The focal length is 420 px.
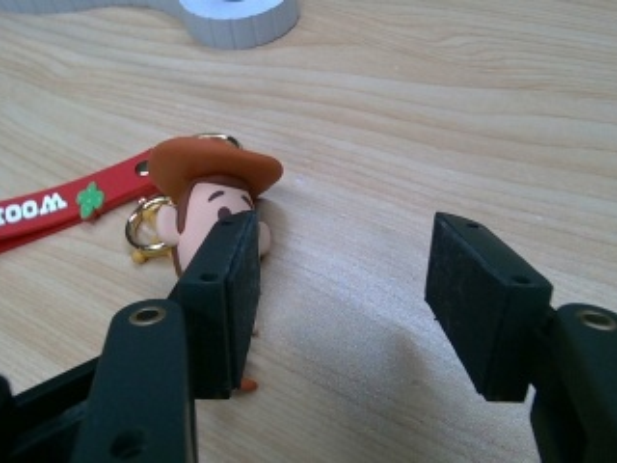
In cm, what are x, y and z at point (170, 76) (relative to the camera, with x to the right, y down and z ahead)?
(-6.3, -7.1, 19.2)

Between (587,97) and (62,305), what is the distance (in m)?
0.211

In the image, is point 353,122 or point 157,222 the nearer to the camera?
point 157,222

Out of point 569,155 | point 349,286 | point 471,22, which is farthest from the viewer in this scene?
point 471,22

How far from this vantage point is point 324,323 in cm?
12.4

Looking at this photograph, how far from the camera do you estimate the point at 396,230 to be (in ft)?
0.461

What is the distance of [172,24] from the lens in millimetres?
215

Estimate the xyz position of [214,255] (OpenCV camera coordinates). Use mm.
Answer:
(-18, 5, 79)

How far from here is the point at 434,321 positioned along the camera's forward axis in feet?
0.401

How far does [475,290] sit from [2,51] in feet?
0.818

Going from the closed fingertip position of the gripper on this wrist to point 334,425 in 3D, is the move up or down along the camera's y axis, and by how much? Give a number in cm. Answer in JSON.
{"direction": "down", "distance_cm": 4.4}

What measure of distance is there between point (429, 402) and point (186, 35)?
197 mm

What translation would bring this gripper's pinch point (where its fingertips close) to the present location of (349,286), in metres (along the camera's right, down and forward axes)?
(0.004, 0.011, 0.018)

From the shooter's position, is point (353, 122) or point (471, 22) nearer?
point (353, 122)

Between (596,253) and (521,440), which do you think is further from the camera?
(596,253)

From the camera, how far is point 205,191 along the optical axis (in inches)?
4.70

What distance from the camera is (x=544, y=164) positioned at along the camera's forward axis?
15.3 centimetres

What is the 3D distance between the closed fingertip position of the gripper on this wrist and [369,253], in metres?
0.026

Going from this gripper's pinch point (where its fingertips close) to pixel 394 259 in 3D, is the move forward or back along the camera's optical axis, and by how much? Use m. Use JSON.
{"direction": "forward", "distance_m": 0.022}

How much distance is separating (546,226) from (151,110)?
0.160 metres

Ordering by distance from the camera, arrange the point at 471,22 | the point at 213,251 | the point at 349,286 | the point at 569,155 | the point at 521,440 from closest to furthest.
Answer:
the point at 213,251 → the point at 521,440 → the point at 349,286 → the point at 569,155 → the point at 471,22

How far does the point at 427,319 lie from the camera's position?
0.403 feet

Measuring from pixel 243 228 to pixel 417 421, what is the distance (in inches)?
2.65

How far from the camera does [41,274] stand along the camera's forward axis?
137 millimetres

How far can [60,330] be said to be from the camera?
12.6 centimetres

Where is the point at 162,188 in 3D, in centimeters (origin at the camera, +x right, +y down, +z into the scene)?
(-4.5, -1.3, 12.9)

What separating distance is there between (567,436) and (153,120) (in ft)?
0.566
